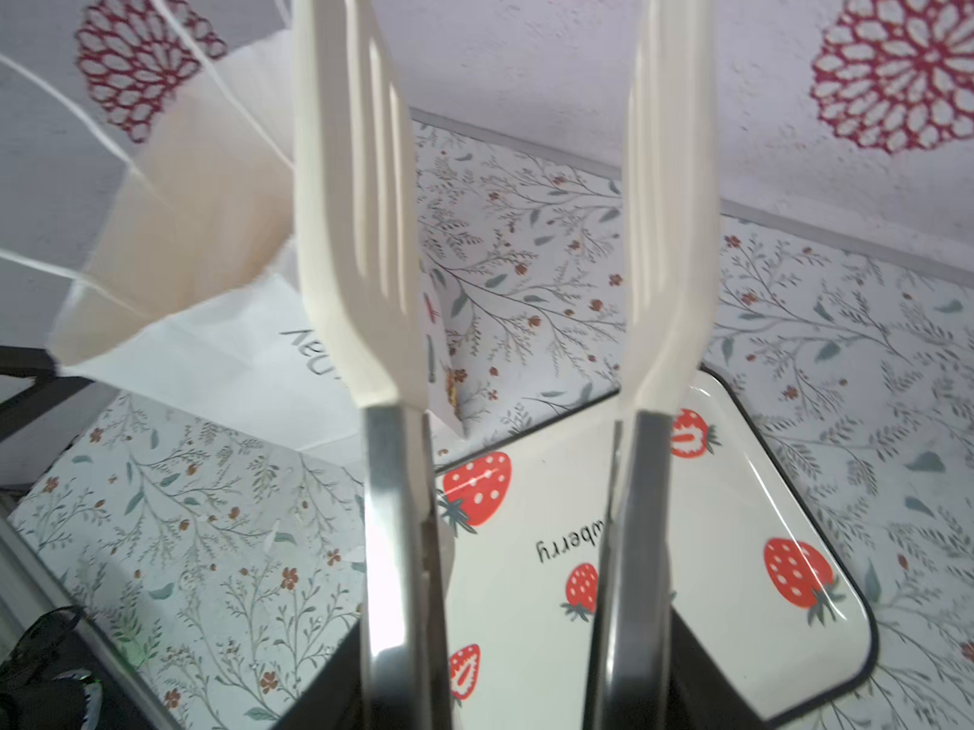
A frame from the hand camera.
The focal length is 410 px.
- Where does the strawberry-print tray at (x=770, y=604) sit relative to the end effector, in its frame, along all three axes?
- Right 0.209 m, down 0.236 m, forward 0.150 m
